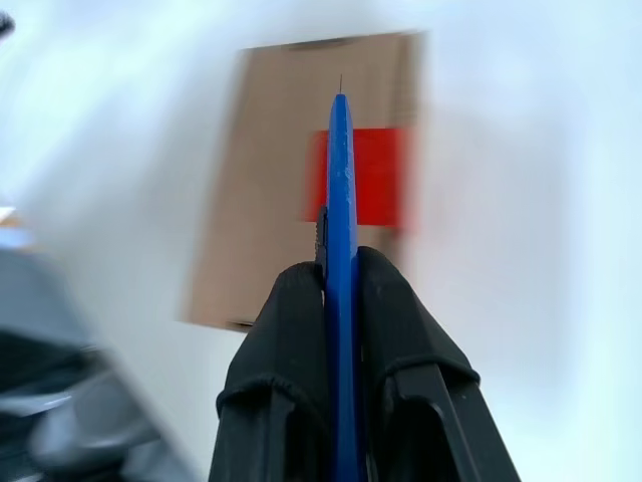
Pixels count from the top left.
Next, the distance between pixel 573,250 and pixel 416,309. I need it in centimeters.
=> approx. 17.1 cm
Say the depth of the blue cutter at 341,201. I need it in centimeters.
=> approx. 9.2 cm
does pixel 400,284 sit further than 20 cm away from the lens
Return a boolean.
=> false
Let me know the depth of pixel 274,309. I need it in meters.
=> approx. 0.070 m
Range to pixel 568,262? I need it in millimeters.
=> approx. 196 mm
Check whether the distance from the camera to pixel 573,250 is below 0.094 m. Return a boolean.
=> false
